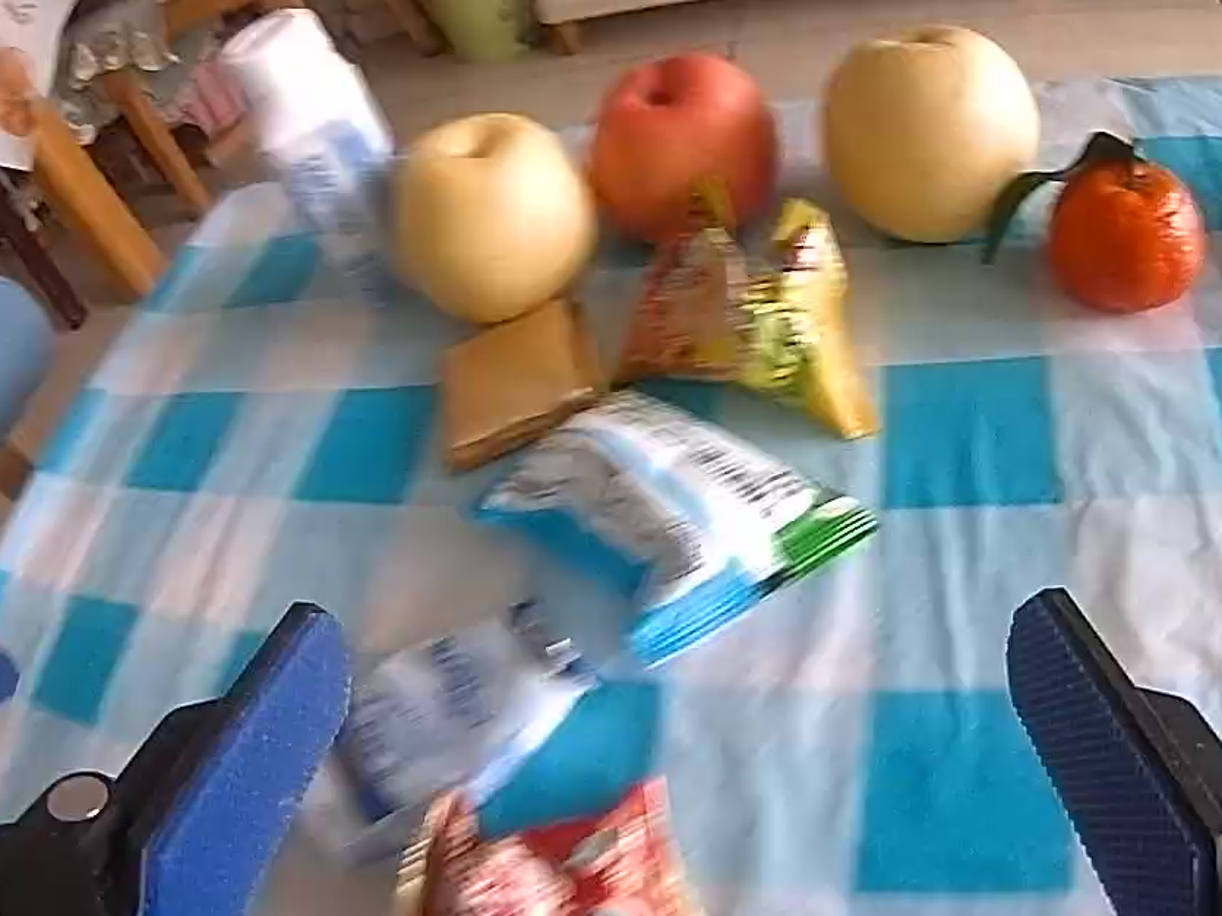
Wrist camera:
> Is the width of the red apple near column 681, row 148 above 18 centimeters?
no
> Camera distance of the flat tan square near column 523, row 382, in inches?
Roughly 12.6 inches.
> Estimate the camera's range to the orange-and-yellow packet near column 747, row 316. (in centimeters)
I'd say 27.1 centimeters.
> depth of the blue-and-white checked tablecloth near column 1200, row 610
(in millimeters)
Roughly 207 millimeters.
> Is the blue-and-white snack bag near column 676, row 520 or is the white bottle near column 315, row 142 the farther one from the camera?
The white bottle, I'd say.
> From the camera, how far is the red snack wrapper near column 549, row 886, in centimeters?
Its depth is about 18.6 centimeters.
